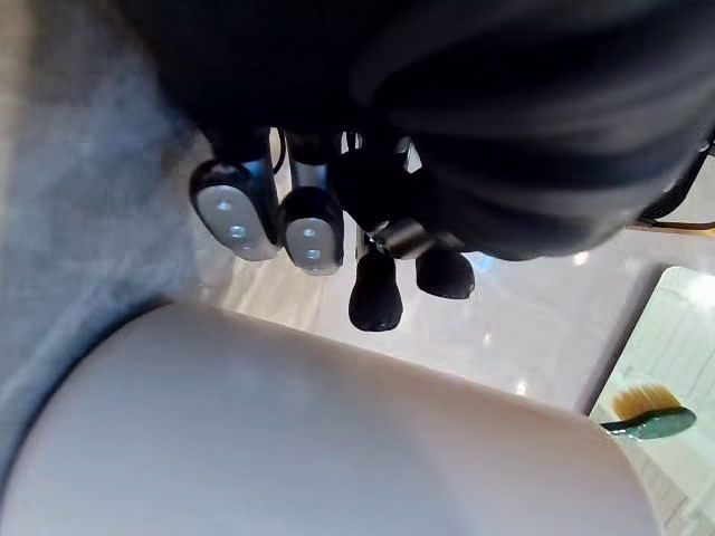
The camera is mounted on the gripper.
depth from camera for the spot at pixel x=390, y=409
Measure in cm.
8.0
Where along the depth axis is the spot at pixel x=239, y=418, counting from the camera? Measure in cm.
7.2
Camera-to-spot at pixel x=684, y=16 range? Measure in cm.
3.4
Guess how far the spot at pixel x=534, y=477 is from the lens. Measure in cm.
7.7
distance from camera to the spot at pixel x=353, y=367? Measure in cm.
8.7
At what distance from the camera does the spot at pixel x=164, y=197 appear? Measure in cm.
8.9
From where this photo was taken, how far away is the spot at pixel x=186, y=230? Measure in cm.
10.2
